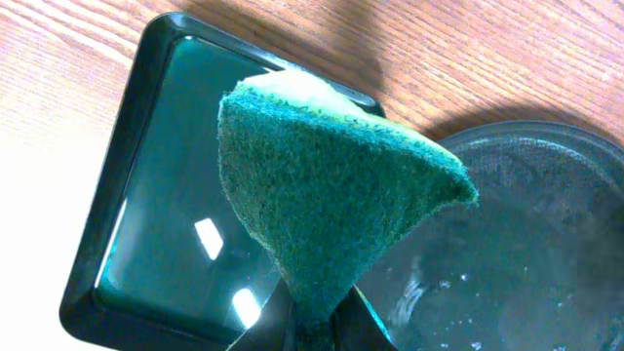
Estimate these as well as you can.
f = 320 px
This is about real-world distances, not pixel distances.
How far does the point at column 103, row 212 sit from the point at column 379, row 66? 10.2 inches
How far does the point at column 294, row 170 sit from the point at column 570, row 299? 15.8 inches
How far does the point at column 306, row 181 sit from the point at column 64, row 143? 11.4 inches
